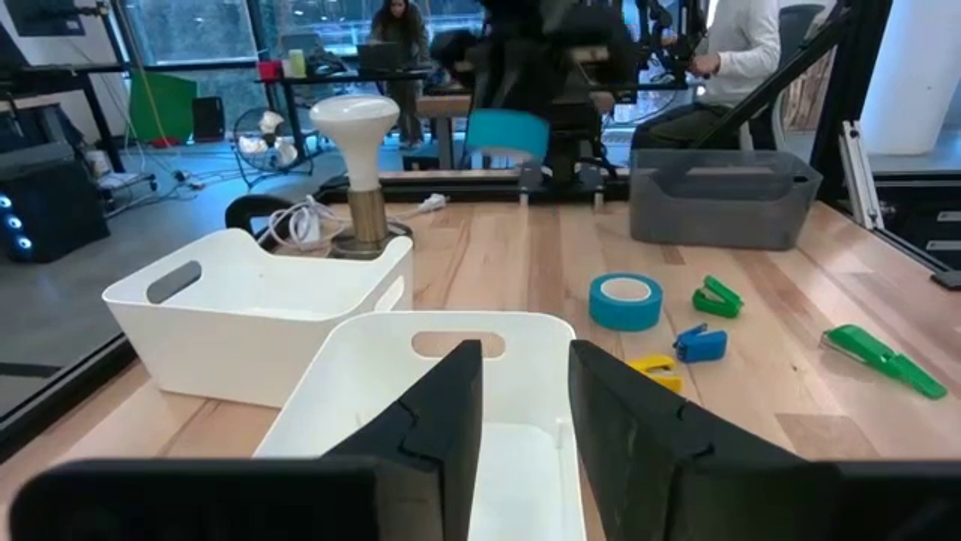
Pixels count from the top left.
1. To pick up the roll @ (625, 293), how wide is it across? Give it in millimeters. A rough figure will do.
Just about 59mm.
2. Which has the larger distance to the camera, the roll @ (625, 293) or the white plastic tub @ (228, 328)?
The roll is deeper.
